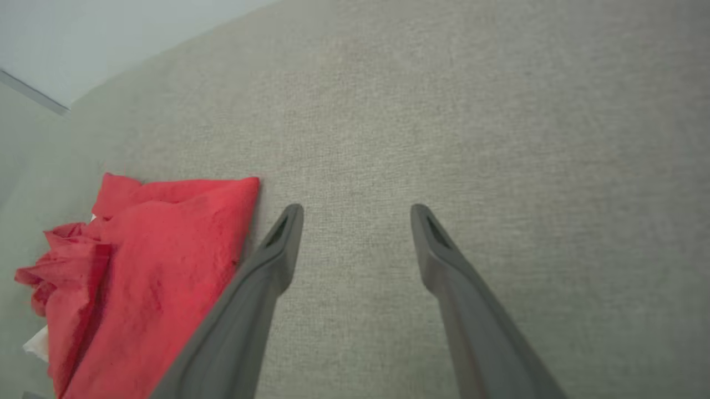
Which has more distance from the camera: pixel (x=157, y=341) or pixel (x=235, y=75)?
Pixel (x=235, y=75).

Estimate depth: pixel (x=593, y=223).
Around 13.0 cm.

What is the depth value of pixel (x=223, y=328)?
Around 6.2 cm.

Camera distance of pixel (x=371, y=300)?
Around 15.3 cm.

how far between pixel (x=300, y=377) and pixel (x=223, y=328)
Around 11.8 cm.

